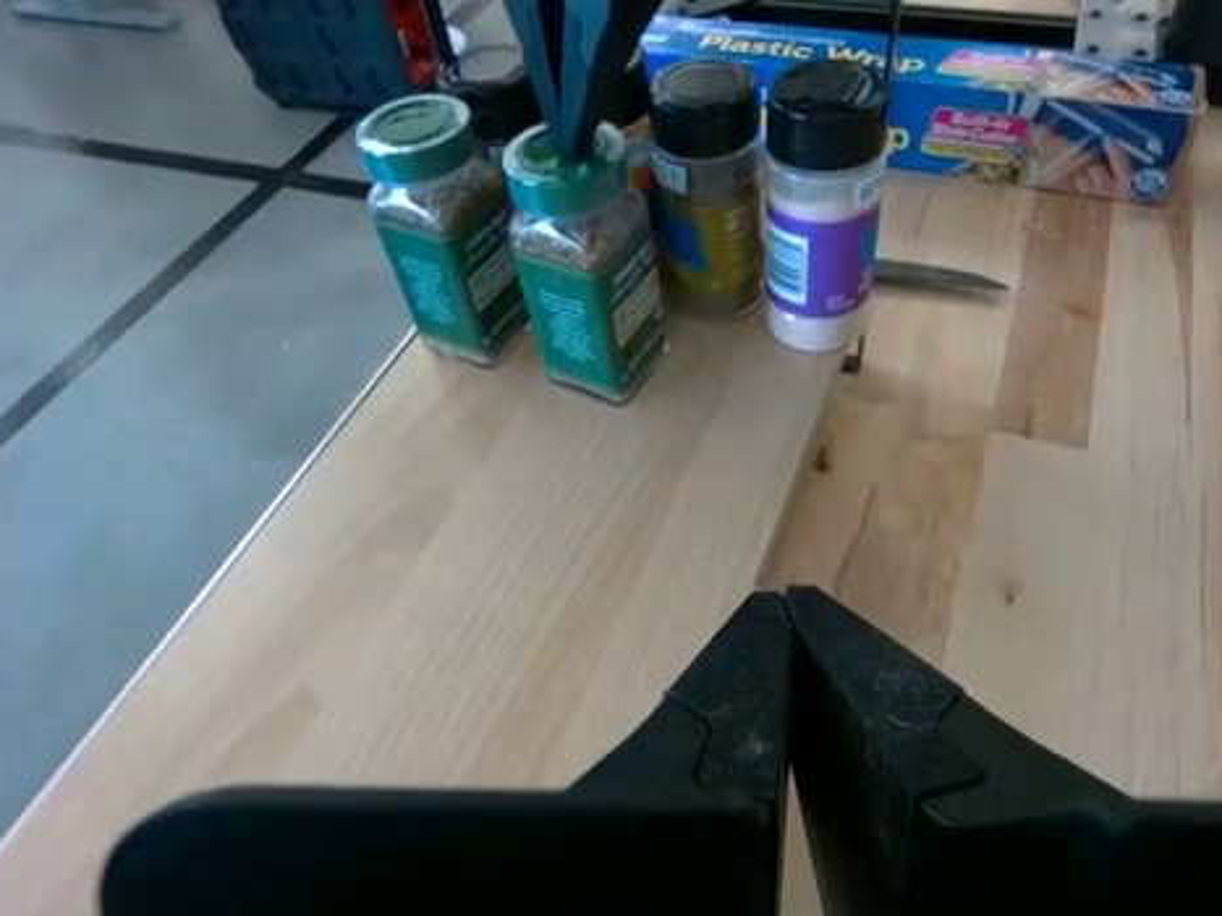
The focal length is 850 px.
The distance from the camera to the dark lid at [828, 103] is 29.6 centimetres.
To grasp the dark lid at [828, 103], the gripper must open about 4.1 centimetres.
The vector from the dark lid at [828, 103] to the green-lidded jar at [438, 200] has a length of 14.9 centimetres.
The z-distance from the camera to the green-lidded jar at [438, 200] is 32.2 centimetres.
From where the picture was taken, the purple label is about 33.2 centimetres away.
